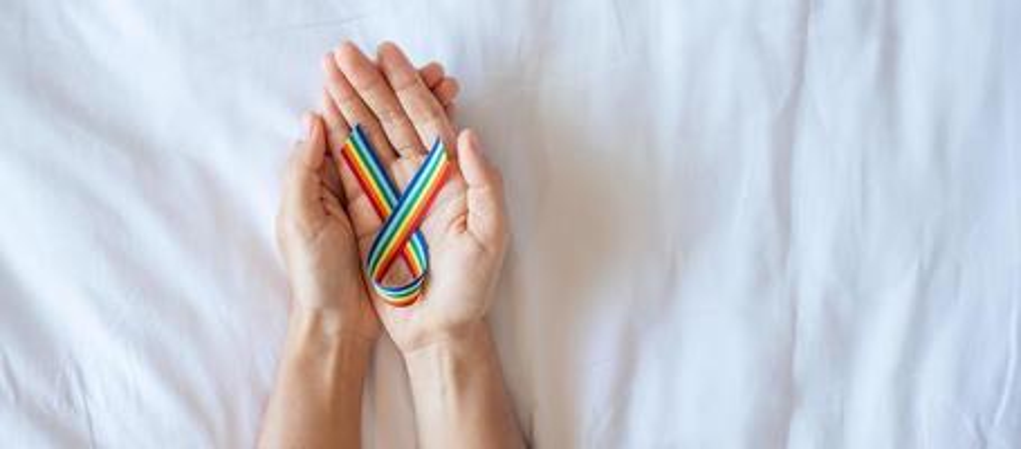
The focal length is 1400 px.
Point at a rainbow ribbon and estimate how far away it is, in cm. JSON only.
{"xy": [396, 214], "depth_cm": 82.2}
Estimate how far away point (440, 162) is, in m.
0.80
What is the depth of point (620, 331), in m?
0.82
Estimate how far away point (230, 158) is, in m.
0.81
